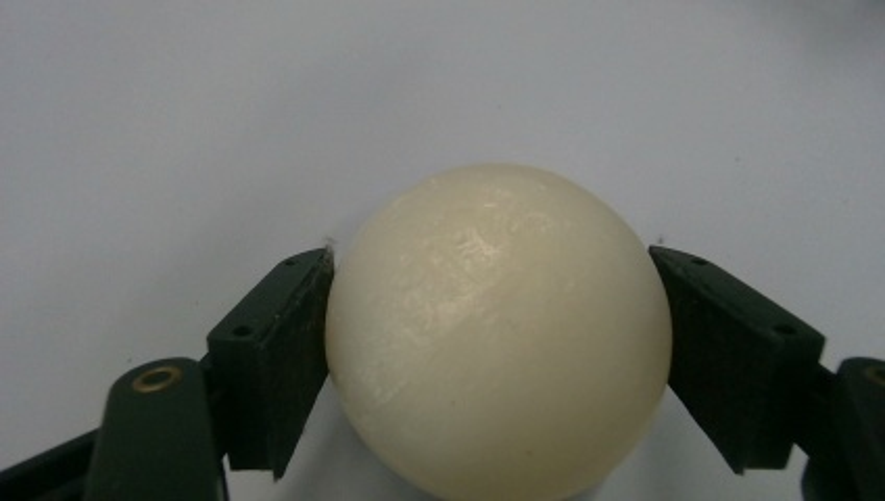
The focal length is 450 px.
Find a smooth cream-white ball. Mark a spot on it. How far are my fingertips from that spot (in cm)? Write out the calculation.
Where the fingertips would meet: pixel (481, 280), depth ≈ 11.4 cm
Smooth cream-white ball: pixel (499, 318), depth ≈ 7.0 cm
Forward = object depth − fingertip depth = 7.0 − 11.4 = -4.4 cm
Right of the fingertips ≈ -0.1 cm
Down from the fingertips ≈ 0.3 cm
Straight-line distance = √(forward² + right² + down²) = √((-4.4)² + (-0.1)² + 0.3²) = 4.4 cm
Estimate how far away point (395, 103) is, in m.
0.14
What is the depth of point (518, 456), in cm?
6.7
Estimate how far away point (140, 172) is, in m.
0.13
